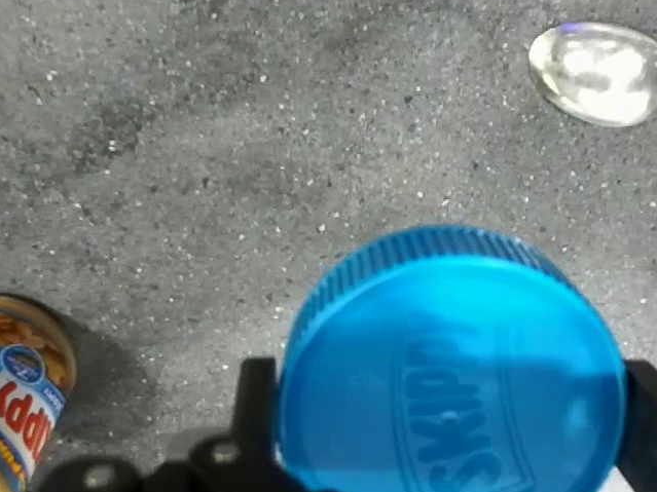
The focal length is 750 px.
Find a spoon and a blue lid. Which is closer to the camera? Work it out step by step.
Spoon: at (604, 75), depth ≈ 30.0 cm
Blue lid: at (455, 382), depth ≈ 15.2 cm
Compare the depths: 15.2 < 30.0
Closer: blue lid
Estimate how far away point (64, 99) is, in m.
0.316
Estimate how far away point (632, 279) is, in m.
0.357
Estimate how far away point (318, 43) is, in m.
0.301
